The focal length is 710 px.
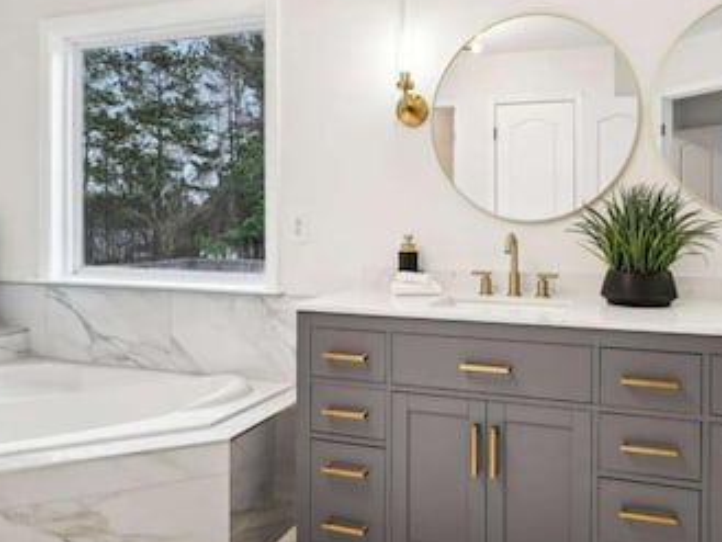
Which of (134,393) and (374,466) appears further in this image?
(134,393)

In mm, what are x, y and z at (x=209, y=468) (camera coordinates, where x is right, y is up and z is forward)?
(-473, -622, 2353)

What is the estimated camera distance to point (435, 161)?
2.67 metres

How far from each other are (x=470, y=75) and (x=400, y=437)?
133 centimetres

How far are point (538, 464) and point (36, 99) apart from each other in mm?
2887

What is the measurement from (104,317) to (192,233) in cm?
56

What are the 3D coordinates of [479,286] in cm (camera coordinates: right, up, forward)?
(44, -5, 260)

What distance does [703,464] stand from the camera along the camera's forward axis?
181cm

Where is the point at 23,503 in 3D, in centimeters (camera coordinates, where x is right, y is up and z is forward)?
(-96, -66, 217)

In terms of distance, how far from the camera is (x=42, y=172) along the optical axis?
3514 millimetres

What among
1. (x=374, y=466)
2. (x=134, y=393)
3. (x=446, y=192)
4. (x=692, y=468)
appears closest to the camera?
(x=692, y=468)

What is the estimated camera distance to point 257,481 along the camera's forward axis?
2535mm

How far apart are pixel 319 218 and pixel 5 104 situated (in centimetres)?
181

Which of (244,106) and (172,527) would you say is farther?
(244,106)

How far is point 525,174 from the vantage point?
2519 mm

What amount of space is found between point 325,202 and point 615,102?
119cm

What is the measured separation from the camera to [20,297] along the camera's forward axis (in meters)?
3.61

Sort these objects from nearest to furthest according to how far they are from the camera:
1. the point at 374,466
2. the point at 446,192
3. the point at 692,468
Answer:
the point at 692,468 → the point at 374,466 → the point at 446,192

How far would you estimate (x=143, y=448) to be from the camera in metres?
2.30

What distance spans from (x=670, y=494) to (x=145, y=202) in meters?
2.60

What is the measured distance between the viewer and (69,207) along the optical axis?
3582 millimetres

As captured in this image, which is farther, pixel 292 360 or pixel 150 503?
pixel 292 360

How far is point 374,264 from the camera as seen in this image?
281 centimetres
